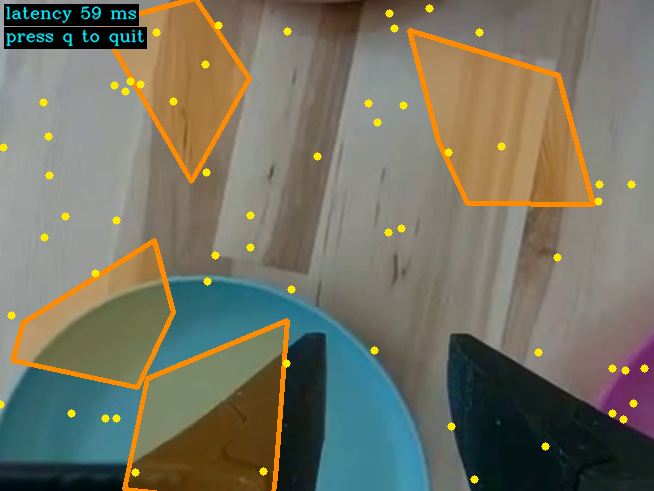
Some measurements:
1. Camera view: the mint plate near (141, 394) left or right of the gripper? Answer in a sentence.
To line up with the mint plate near (141, 394), the gripper must shift left.
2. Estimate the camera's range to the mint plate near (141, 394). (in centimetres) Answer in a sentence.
The depth at the mint plate near (141, 394) is 24.1 cm.
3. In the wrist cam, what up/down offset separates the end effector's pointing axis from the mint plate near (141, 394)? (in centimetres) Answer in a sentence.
On the wrist cam picture, the mint plate near (141, 394) is away from where the fingers aim, vertically, by 8.1 cm down.
